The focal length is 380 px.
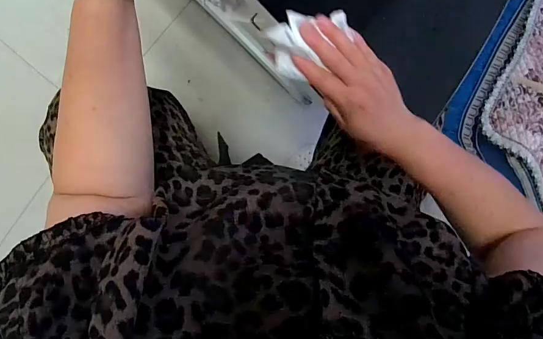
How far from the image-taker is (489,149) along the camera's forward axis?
759 millimetres

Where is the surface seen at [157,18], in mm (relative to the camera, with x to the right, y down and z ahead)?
(-218, -290, 659)

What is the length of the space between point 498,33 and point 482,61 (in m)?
0.110

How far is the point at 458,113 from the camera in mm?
874

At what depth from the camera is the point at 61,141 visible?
0.300 metres

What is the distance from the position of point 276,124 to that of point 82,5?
630 millimetres

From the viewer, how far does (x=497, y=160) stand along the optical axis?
0.739 metres

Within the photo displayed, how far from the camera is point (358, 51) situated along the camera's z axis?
36.7 centimetres

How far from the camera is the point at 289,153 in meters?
0.891

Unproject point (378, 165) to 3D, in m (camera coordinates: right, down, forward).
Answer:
(0.165, -0.001, 0.565)

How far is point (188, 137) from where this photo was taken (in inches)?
18.07

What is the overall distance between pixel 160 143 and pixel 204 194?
0.123m

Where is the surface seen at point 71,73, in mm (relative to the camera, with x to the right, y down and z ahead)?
(-165, -75, 272)

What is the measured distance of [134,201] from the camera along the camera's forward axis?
1.053 feet

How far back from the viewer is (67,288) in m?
0.216
